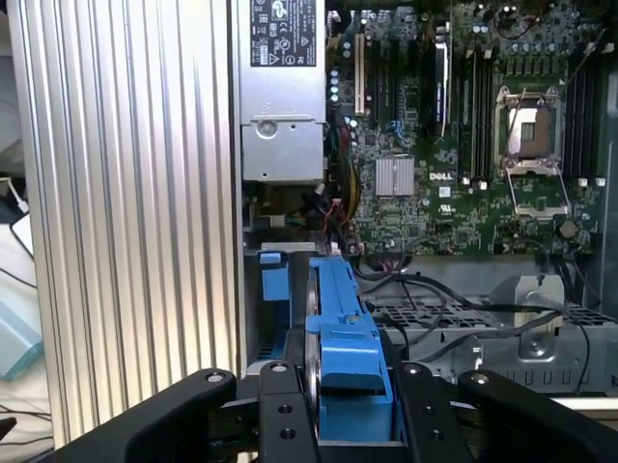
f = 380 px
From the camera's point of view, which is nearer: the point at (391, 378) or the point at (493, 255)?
the point at (391, 378)
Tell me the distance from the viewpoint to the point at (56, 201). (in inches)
18.8 inches
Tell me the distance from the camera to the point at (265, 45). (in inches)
11.4 inches
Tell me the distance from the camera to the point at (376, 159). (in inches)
17.2 inches
